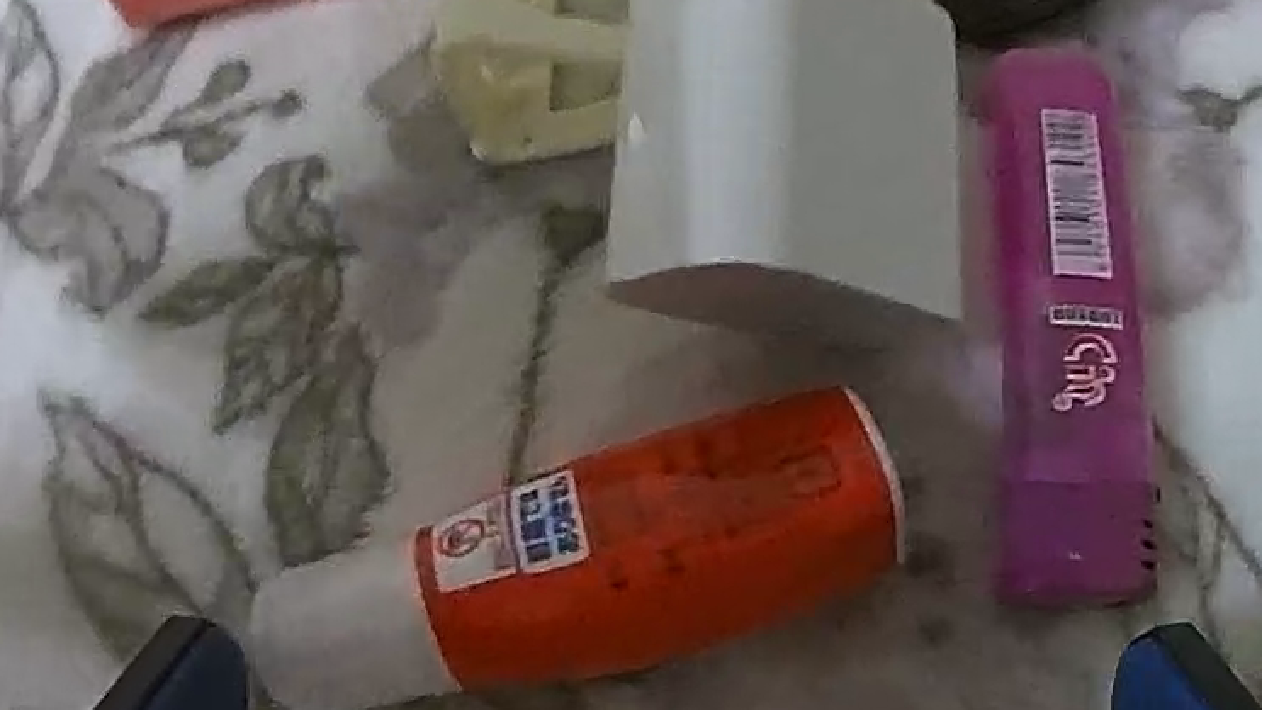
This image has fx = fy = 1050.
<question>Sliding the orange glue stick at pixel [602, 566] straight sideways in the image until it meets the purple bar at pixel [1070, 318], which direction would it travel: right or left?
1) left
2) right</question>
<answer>2) right</answer>
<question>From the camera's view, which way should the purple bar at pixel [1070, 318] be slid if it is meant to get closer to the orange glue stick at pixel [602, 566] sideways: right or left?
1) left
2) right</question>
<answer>1) left</answer>
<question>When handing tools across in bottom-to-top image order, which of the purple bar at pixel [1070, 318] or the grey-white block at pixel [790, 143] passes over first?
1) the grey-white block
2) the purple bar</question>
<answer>2) the purple bar</answer>
